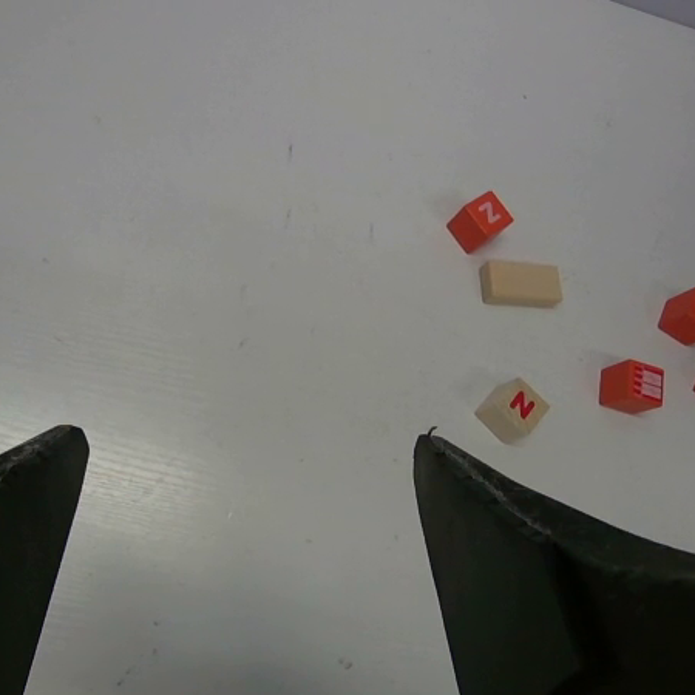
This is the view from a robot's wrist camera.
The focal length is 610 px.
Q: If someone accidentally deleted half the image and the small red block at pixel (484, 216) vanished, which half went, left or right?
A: right
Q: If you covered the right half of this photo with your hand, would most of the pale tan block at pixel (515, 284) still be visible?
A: no
